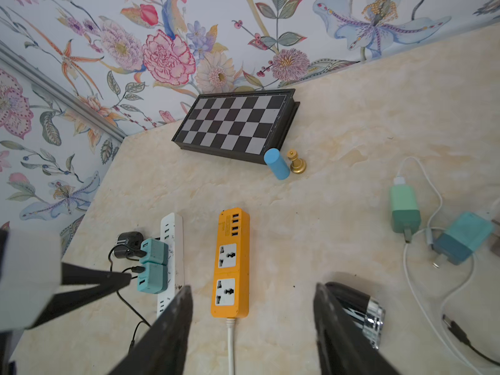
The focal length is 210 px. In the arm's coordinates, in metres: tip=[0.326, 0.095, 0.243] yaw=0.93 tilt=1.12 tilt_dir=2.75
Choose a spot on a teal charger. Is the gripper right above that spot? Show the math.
Teal charger: at (469, 231)
Going straight down, the gripper lands at: (336, 323)
Offset right in the image ≈ 0.152 m
Offset up in the image ≈ 0.070 m
Image right, in the arm's axes = (cos(yaw), sin(yaw)) = (cos(0.93), sin(0.93)) = (0.598, 0.802)
Image up, in the arm's axes = (-sin(yaw), cos(yaw)) = (-0.802, 0.598)
Move = offset right × image right + offset up × image up = 0.152 × (0.598, 0.802) + 0.070 × (-0.802, 0.598) = (0.035, 0.164) m
New position = tip + move = (0.326, 0.095) + (0.035, 0.164) = (0.361, 0.259) m
Distance to move = √(0.035² + 0.164²) = 0.168 m
Lined up (within 0.02 m)? 0.168 ≥ 0.02, so no
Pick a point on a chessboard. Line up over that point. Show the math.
Chessboard: at (233, 126)
Going straight down, the gripper lands at: (336, 323)
Offset right in the image ≈ -0.147 m
Offset up in the image ≈ 0.362 m
Image right, in the arm's axes = (cos(yaw), sin(yaw)) = (cos(0.93), sin(0.93)) = (0.598, 0.802)
Image up, in the arm's axes = (-sin(yaw), cos(yaw)) = (-0.802, 0.598)
Move = offset right × image right + offset up × image up = -0.147 × (0.598, 0.802) + 0.362 × (-0.802, 0.598) = (-0.378, 0.099) m
New position = tip + move = (0.326, 0.095) + (-0.378, 0.099) = (-0.052, 0.194) m
Distance to move = √((-0.378)² + 0.099²) = 0.391 m
Lined up before moving (within 0.02 m)? 0.391 ≥ 0.02, so no
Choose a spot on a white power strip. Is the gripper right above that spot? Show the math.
White power strip: at (170, 236)
Going straight down, the gripper lands at: (336, 323)
Offset right in the image ≈ -0.296 m
Offset up in the image ≈ 0.144 m
Image right, in the arm's axes = (cos(yaw), sin(yaw)) = (cos(0.93), sin(0.93)) = (0.598, 0.802)
Image up, in the arm's axes = (-sin(yaw), cos(yaw)) = (-0.802, 0.598)
Move = offset right × image right + offset up × image up = -0.296 × (0.598, 0.802) + 0.144 × (-0.802, 0.598) = (-0.292, -0.151) m
New position = tip + move = (0.326, 0.095) + (-0.292, -0.151) = (0.034, -0.056) m
Distance to move = √((-0.292)² + (-0.151)²) = 0.329 m
Lined up (within 0.02 m)? 0.329 ≥ 0.02, so no
